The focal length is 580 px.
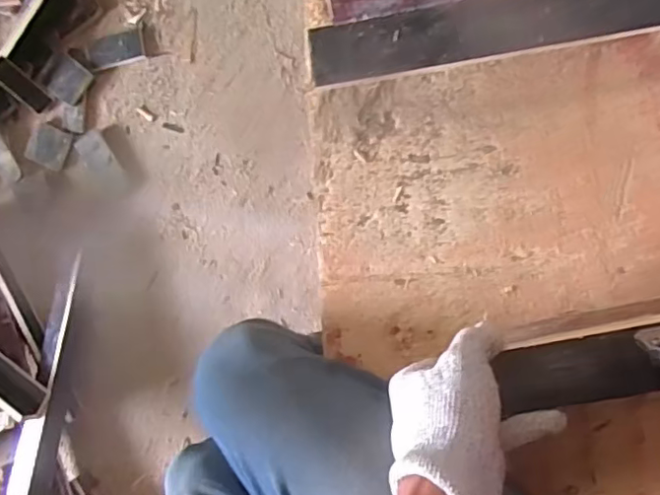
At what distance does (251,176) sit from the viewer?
119.7 cm

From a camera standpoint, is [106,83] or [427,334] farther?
[106,83]

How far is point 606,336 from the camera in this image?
1.259 feet

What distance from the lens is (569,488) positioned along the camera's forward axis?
0.444 m

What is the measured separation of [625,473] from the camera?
1.453 ft

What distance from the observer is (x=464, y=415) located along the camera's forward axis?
0.328m

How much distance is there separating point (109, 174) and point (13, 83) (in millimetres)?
285

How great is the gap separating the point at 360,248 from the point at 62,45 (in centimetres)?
107.9

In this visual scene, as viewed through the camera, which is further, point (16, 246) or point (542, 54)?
point (16, 246)

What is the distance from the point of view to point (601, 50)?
433 millimetres

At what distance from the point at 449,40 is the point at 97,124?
3.320ft

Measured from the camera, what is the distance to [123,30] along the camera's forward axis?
1233 mm

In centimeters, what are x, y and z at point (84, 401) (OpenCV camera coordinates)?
(-52.3, 32.8, 123.0)

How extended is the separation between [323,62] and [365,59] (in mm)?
35

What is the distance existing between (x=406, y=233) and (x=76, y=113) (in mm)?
1029

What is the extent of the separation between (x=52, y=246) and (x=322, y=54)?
3.305 ft

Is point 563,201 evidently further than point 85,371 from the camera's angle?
No

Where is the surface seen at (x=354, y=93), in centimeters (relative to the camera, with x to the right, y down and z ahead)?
(2.0, -12.9, 48.3)

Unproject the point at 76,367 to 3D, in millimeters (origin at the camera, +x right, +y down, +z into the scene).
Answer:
(-535, 252, 1220)

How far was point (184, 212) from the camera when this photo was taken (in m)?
1.221

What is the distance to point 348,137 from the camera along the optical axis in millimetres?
484
